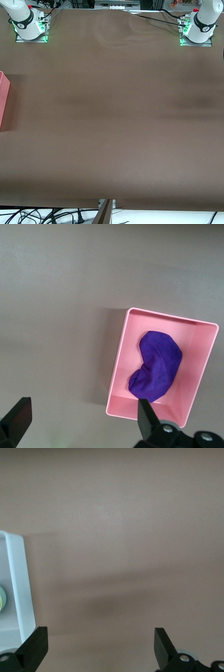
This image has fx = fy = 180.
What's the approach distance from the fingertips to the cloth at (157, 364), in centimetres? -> approximately 39.5 cm
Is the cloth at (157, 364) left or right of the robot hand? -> right
